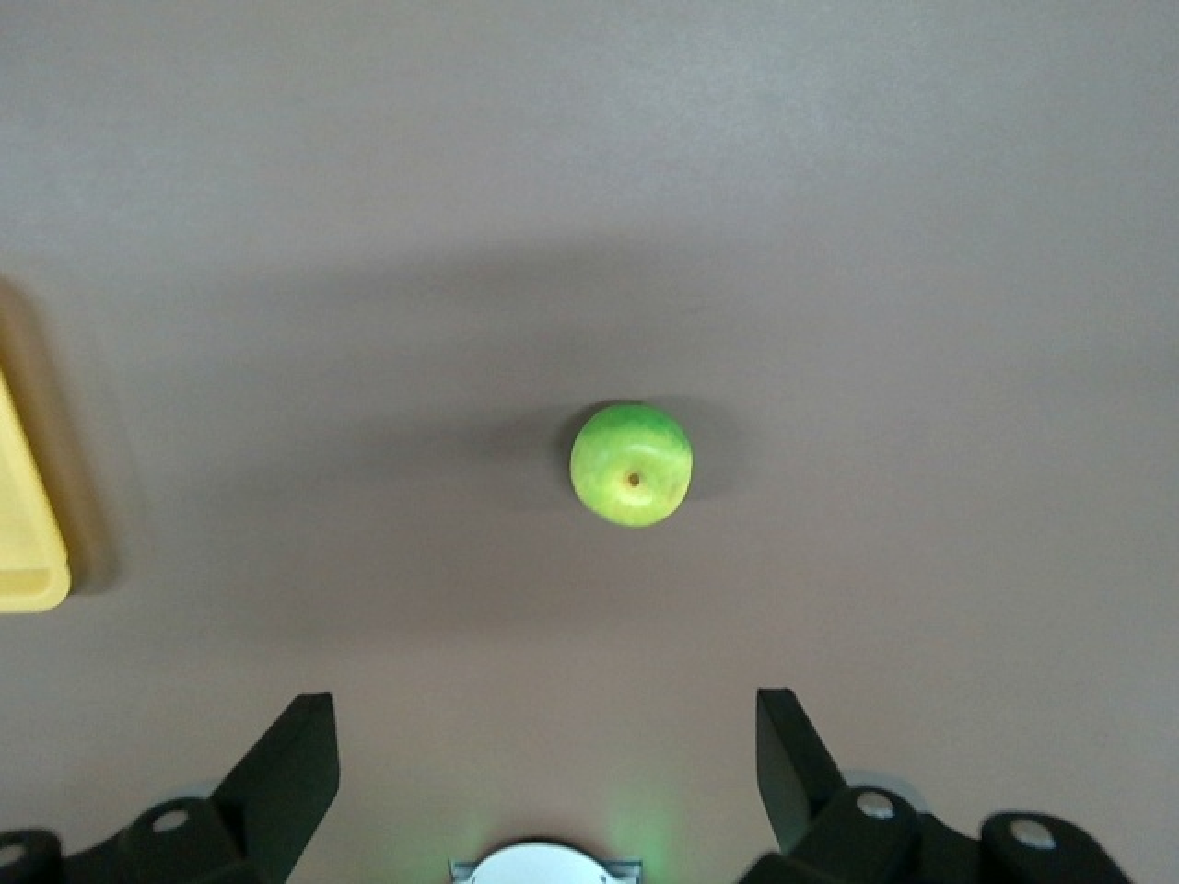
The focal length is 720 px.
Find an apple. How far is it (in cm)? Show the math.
Location: (632, 452)
Endpoints: (570, 465), (691, 465)
Size in pixels = 691 − 570 = 121 px
Physical size ≈ 8.1 cm
Depth = focal length × physical size / size in pixels = 720 × 8.1 / 121 = 48.2 cm
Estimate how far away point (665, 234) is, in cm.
46.8
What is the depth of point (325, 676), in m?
0.61
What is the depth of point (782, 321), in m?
0.48
